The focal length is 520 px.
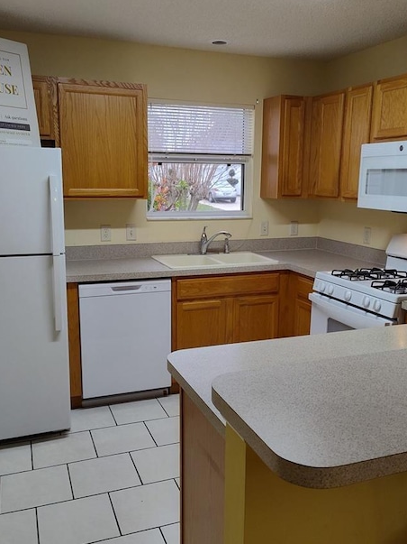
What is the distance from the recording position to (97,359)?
11.1 feet

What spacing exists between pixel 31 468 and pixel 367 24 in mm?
3227

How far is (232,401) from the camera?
1094mm

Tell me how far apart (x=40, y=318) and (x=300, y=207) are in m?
2.45

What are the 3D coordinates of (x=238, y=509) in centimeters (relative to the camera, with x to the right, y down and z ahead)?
(8, 52, 114)

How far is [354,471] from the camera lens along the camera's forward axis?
0.85m

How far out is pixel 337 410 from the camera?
1048mm

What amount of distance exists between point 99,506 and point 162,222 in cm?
219

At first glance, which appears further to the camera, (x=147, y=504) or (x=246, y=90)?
(x=246, y=90)

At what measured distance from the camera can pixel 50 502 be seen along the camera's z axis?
2.46 metres

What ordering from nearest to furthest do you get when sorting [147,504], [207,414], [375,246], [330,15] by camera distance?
1. [207,414]
2. [147,504]
3. [330,15]
4. [375,246]

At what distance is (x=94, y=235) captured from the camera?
3824 millimetres

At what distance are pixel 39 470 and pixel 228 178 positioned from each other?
260 centimetres

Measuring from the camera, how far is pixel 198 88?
396cm

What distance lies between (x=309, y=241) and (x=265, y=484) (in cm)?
358

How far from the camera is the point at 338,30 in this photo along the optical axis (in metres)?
3.34

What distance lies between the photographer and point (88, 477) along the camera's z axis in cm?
266

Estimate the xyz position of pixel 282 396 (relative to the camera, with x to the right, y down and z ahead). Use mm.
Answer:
(170, 269, 1120)

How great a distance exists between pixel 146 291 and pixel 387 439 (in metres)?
2.61

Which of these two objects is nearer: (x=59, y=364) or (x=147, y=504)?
(x=147, y=504)

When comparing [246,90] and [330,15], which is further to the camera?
[246,90]

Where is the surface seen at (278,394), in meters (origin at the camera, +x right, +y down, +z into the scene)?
(0.16, 0.27, 1.13)

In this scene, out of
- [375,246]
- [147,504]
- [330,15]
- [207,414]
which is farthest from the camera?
[375,246]
